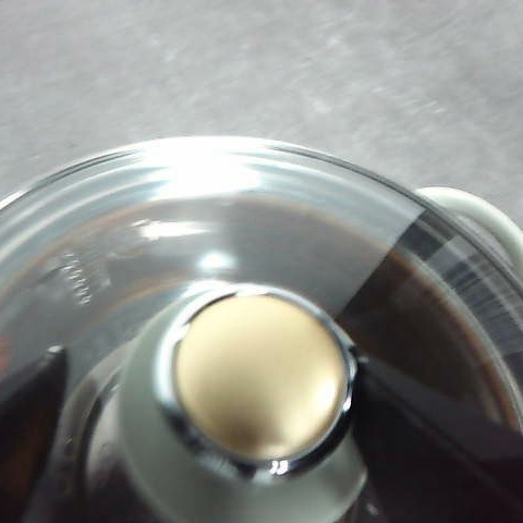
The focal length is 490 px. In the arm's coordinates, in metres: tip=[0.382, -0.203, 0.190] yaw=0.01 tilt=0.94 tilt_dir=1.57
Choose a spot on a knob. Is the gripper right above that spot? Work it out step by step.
Knob: pixel (260, 377)
Where the gripper would land: (203, 362)
Gap right in the image ~ 0.013 m
Gap up in the image ~ -0.011 m
Image right, in the arm's axes = (cos(yaw), sin(yaw)) = (cos(0.01), sin(0.01)) = (1.000, 0.010)
Image up, in the arm's axes = (-sin(yaw), cos(yaw)) = (-0.010, 1.000)
Move = gap right * image right + gap up * image up = 0.013 * (1.000, 0.010) + (-0.011) * (-0.010, 1.000) = (0.013, -0.011) m
New position = tip + move = (0.382, -0.203) + (0.013, -0.011) = (0.395, -0.214) m
Length of the move = sqrt(0.013**2 + (-0.011)**2) = 0.017 m
Lined up (within 0.02 m)? 0.017 < 0.02, so yes
